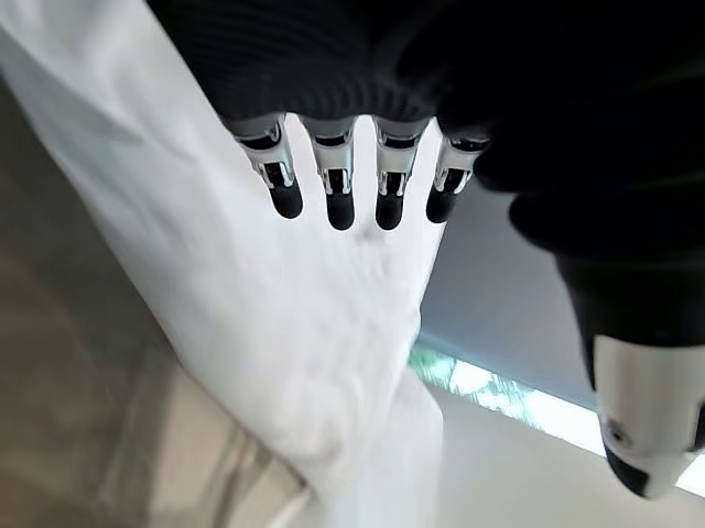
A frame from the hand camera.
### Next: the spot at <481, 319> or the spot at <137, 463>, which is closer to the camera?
The spot at <137, 463>.

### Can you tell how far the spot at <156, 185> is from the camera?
About 17.4 cm.

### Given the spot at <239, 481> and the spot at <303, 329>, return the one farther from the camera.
The spot at <239, 481>.

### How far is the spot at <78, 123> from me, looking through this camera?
About 15.6 cm.

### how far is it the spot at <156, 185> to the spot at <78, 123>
About 3.9 cm.

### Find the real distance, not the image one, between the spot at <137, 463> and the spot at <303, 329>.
About 15.4 cm.

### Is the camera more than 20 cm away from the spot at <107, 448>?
Yes.

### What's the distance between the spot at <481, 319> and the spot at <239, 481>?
About 96.9 cm.

